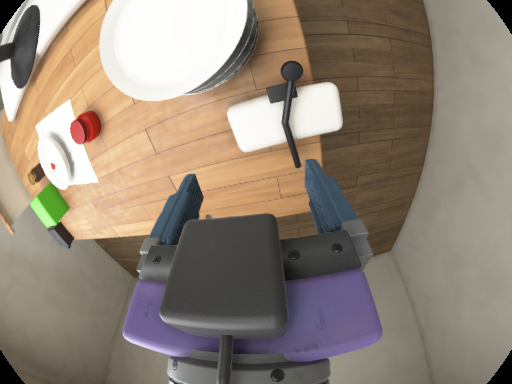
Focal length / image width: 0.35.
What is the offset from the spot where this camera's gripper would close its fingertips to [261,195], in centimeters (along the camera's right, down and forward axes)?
(2.1, 2.2, 38.8)

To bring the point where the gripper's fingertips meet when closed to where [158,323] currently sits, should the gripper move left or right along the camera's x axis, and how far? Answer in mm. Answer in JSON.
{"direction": "left", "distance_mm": 30}

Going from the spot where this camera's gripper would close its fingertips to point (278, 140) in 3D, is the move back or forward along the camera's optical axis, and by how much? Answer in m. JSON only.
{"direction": "forward", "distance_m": 0.238}

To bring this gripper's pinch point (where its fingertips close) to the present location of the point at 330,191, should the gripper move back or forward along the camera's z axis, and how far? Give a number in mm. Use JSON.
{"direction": "back", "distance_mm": 50}

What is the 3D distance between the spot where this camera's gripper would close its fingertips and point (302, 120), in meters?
0.272

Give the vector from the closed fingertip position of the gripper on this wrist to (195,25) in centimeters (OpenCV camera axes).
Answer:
(-8.2, -22.7, 1.3)

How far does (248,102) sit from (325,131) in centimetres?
18.5

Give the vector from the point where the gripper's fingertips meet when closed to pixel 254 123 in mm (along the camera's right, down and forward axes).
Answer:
(1, -136, 213)

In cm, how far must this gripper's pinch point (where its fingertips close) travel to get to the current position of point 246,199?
40.0

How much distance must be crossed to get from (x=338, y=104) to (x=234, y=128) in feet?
0.784

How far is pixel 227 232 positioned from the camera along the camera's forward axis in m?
0.052

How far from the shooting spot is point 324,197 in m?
0.105

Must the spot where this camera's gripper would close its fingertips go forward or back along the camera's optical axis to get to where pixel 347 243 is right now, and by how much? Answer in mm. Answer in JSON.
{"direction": "back", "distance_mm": 92}

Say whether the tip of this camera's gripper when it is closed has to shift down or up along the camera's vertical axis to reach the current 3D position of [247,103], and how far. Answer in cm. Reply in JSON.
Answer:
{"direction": "up", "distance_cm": 17.6}

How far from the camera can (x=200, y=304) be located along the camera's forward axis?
0.113 ft

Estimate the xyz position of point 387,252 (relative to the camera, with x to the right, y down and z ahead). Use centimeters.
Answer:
(195.8, 90.1, 209.7)

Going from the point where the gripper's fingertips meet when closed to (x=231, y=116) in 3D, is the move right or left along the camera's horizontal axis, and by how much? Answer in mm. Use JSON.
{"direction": "left", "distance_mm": 48}

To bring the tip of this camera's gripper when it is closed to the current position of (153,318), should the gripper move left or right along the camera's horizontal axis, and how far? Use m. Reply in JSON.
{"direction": "left", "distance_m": 0.033}

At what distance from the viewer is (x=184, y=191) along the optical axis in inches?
5.17

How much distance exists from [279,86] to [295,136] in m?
0.119
